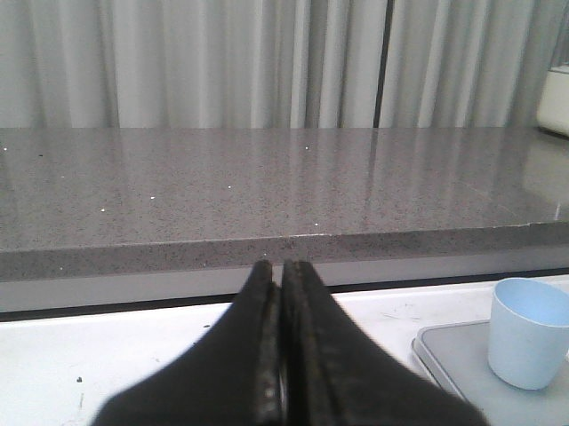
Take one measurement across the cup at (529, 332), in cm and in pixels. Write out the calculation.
True span ≈ 10.2 cm
Endpoints: (525, 389), (533, 280)
Apparent span = sqrt((533 - 525)^2 + (389 - 280)^2) = 109 px
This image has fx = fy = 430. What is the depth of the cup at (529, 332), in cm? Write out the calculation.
Depth = focal length * true span / apparent span = 430 * 10.2 / 109 = 40.2 cm
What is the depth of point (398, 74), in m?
1.170
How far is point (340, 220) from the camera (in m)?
0.614
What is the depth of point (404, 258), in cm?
61.4
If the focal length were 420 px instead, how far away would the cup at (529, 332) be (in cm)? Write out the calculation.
Depth = focal length * true span / apparent span = 420 * 10.2 / 109 = 39.3 cm
